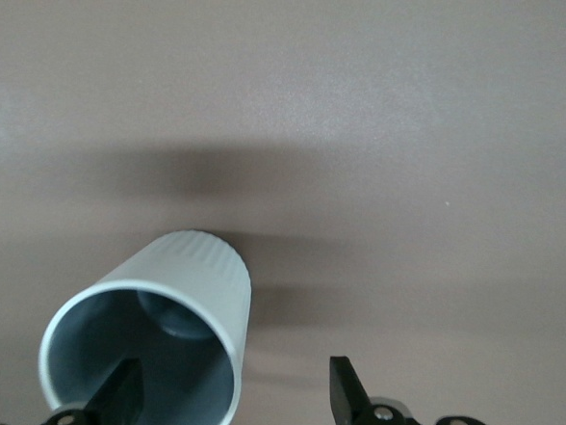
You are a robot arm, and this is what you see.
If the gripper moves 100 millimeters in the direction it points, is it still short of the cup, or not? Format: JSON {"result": false}
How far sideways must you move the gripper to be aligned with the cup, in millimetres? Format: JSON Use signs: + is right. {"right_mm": -45}
